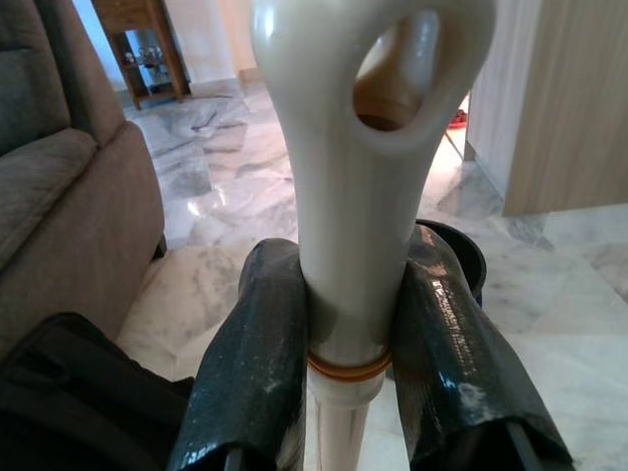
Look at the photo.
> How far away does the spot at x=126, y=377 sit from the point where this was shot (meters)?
~0.804 meters
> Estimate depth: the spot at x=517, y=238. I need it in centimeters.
~123.1 centimeters
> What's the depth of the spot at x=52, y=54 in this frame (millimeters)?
~929 millimeters
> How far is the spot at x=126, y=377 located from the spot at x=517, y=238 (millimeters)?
~1108 millimeters
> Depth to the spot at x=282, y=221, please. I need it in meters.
~1.474 meters
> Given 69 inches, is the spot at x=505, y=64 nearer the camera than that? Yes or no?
yes
